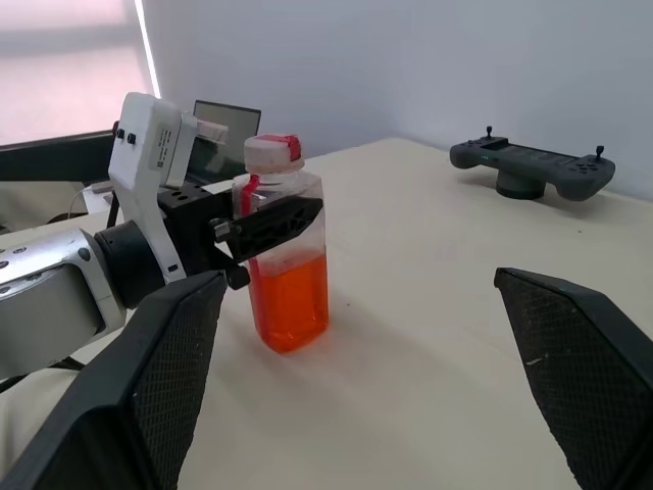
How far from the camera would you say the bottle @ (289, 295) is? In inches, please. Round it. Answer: 12 in
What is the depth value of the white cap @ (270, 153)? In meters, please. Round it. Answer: 0.26 m
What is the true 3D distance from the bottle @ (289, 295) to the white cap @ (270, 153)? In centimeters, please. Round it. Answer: 11 cm
